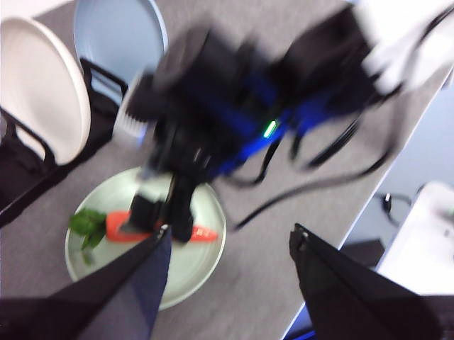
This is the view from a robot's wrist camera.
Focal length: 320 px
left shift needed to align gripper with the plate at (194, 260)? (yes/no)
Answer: yes
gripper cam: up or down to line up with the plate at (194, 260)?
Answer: down
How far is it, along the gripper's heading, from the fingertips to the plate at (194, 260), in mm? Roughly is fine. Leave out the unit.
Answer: 237
